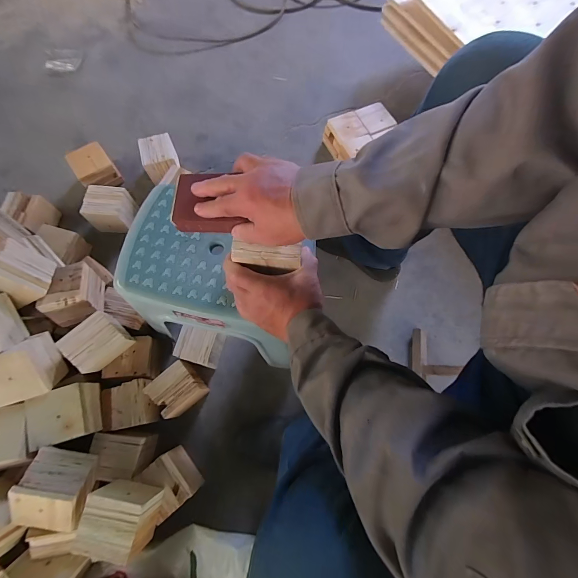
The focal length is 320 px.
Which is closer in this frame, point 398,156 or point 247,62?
point 398,156

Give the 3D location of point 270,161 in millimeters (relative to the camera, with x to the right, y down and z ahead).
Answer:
(-22, -150, 375)

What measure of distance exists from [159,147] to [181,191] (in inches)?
21.39

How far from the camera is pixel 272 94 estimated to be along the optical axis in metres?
1.061

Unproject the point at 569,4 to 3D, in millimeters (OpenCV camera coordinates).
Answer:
(808, -821, 920)

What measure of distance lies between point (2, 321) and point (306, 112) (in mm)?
977

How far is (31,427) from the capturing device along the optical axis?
578mm

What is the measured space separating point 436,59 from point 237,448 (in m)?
1.174

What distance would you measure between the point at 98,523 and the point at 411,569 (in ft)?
1.769

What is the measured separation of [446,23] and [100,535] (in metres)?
1.422

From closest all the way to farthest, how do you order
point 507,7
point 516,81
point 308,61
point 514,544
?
point 514,544
point 516,81
point 507,7
point 308,61

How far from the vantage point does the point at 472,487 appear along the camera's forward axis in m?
0.197

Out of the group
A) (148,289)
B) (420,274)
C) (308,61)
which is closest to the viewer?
(148,289)

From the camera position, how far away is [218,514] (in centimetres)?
63.5

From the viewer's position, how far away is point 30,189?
0.987 metres

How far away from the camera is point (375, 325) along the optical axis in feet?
2.647

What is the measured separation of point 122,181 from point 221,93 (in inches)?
17.08

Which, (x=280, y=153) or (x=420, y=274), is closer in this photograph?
(x=420, y=274)

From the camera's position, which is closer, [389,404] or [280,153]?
[389,404]

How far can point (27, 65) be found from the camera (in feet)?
3.485

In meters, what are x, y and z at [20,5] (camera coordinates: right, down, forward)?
(-0.967, -1.020, 1.147)

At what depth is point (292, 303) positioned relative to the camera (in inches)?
16.14

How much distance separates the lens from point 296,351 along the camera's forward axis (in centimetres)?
37.0
